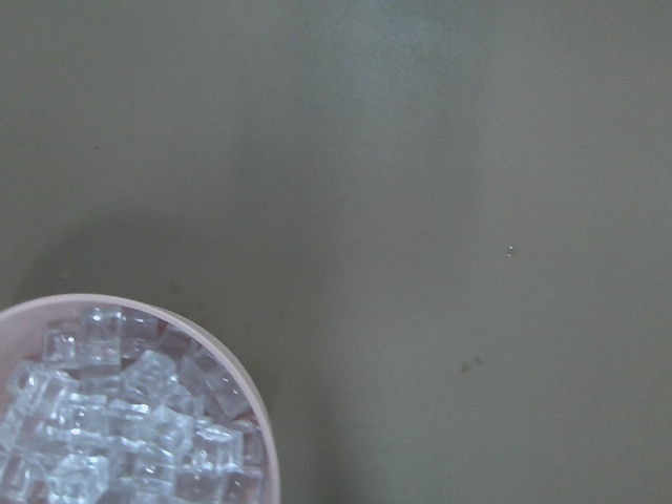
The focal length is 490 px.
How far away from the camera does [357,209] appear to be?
13.17 inches

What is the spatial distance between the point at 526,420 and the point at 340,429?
12.8 centimetres

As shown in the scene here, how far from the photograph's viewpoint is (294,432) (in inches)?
13.26

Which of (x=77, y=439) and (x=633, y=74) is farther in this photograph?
(x=633, y=74)

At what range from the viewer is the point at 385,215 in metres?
0.33

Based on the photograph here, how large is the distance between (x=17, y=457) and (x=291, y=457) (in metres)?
0.17

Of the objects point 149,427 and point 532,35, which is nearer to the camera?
point 149,427

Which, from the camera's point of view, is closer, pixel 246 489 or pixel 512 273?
pixel 246 489

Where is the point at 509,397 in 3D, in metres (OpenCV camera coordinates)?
(0.118, 0.101, 0.333)

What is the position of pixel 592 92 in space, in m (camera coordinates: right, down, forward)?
(0.174, -0.107, 0.330)

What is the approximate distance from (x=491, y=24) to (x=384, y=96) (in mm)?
88

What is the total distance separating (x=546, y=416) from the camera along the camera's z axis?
13.08 inches

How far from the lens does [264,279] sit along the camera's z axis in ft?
1.10

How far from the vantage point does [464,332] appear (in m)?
0.33

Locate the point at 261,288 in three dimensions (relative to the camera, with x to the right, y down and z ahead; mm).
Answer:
(-52, 26, 336)

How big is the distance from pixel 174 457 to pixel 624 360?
29.6 cm

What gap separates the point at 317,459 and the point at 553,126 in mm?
281

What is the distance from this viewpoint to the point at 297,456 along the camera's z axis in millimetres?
337

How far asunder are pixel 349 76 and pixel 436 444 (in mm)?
261

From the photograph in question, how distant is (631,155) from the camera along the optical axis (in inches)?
12.96

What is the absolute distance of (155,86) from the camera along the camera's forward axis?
0.34 metres
